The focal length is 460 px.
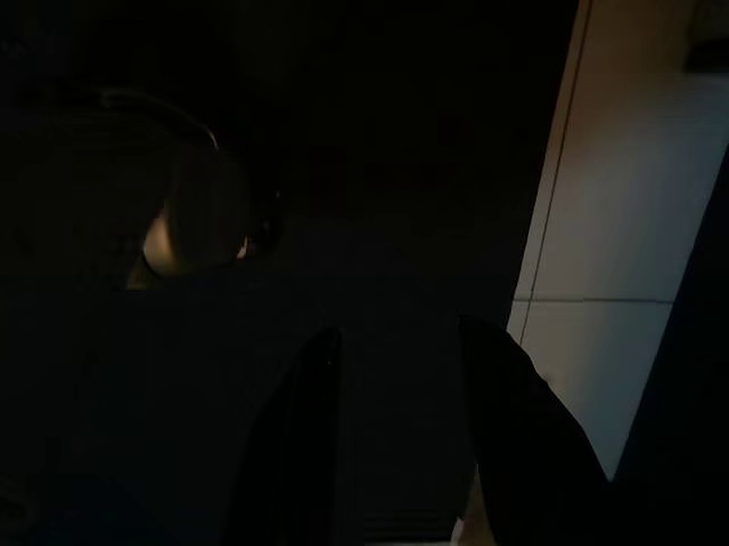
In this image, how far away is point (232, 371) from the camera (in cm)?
47.2

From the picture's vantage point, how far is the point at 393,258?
450mm

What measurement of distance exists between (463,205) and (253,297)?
221 mm

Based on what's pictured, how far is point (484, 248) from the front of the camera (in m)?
0.459

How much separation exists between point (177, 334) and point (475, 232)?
0.311 metres

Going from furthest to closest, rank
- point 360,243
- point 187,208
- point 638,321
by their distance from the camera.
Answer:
point 638,321, point 360,243, point 187,208

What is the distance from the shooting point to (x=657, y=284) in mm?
924

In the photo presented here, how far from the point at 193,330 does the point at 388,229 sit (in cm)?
21.7

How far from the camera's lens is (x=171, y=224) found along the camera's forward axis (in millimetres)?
211

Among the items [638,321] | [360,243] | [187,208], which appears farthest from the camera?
[638,321]

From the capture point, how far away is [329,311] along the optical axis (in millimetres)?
459

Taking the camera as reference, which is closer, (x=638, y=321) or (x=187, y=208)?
(x=187, y=208)

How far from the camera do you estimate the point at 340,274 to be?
0.450 m

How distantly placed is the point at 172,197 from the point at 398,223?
264 millimetres

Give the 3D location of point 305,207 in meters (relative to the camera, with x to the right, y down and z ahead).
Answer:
(-0.053, -0.054, 0.428)

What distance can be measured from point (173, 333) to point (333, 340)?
15.88 inches

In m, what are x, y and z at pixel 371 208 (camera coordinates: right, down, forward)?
(0.008, -0.054, 0.435)

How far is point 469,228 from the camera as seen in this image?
1.476 ft

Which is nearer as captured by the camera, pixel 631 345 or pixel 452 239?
pixel 452 239

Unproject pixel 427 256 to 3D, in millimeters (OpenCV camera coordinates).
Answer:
(63, -9, 452)

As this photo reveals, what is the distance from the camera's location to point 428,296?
1.520 ft

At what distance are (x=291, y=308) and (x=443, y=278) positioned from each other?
0.154m
